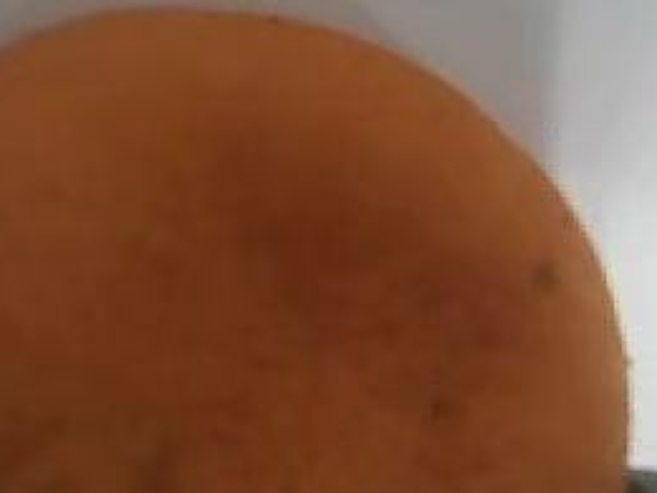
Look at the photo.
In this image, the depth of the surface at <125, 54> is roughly 10.9 centimetres.
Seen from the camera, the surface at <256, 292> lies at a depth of 9.9 centimetres.
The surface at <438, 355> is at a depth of 10.1 centimetres.
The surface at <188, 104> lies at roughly 10.5 centimetres from the camera.
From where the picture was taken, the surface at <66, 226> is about 9.8 centimetres away.
